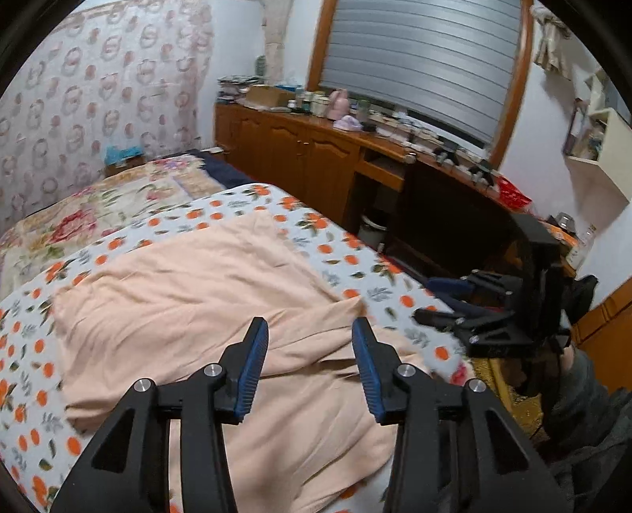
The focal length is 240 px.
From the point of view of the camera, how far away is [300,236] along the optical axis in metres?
0.363

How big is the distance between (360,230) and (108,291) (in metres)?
1.471

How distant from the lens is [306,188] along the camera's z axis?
4.970 feet

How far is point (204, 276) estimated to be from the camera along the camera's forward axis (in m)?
0.267

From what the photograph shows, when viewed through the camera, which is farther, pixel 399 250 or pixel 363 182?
pixel 363 182

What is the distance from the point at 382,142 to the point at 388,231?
61.8 cm

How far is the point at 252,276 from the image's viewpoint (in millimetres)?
274

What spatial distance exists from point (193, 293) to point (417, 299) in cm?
28.3

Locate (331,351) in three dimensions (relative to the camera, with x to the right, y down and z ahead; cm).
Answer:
(1.3, 7.8, 19.1)

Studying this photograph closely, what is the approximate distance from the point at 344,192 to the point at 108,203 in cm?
121.5

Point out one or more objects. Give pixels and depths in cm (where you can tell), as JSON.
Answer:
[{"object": "shuttered window", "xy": [419, 58]}, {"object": "sleeve", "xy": [585, 406]}, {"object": "peach-coloured garment", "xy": [205, 299]}, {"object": "wooden cabinet run", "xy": [299, 153], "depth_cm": 142.9}, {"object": "orange-print bedspread", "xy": [324, 244], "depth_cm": 36.1}]

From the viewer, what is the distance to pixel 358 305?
22.0cm

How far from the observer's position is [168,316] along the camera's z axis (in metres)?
0.187

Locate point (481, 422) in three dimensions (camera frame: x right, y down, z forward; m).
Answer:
(0.049, 0.048, 0.047)

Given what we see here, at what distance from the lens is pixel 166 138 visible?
1.544m

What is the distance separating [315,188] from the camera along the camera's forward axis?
1474 millimetres

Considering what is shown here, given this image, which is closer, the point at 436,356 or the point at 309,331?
the point at 309,331
